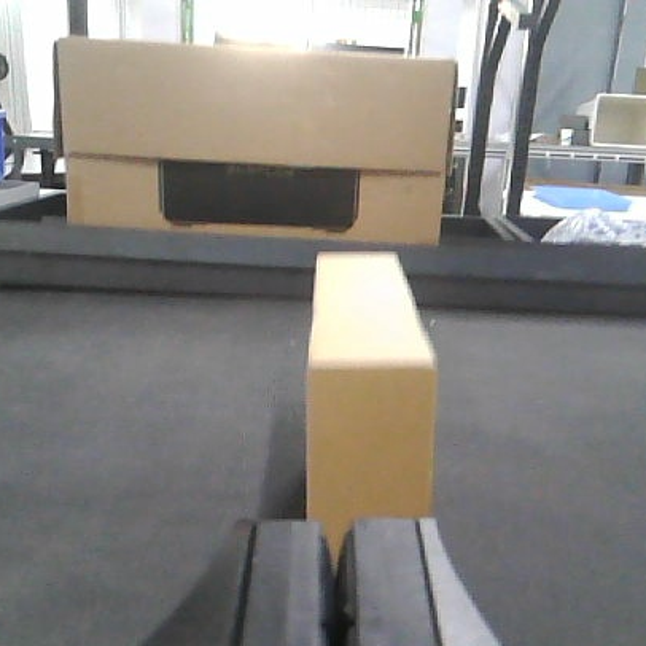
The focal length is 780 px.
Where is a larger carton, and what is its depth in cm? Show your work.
Location: (252, 143)
Opposite edges: (58, 130), (450, 153)
Apparent size = sqrt((450 - 58)**2 + (153 - 130)**2) = 393 px
Physical size ~ 48.9 cm
Distance from the camera = focal length * physical size / apparent size = 780 * 48.9 / 393 = 97.1 cm
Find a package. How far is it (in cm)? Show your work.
Location: (371, 400)
Opposite edges: (306, 407), (435, 407)
Apparent size = 435 - 306 = 129 px
Physical size ~ 5.4 cm
Distance from the camera = focal length * physical size / apparent size = 780 * 5.4 / 129 = 32.7 cm
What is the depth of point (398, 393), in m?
0.328
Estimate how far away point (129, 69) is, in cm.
92.2
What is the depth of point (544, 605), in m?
0.431
